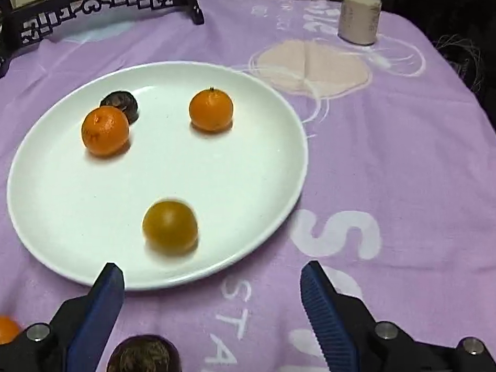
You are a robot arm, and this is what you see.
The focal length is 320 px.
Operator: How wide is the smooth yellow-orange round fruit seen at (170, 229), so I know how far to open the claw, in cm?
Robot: 3.5
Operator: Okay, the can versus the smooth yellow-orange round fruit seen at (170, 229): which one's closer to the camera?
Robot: smooth yellow-orange round fruit
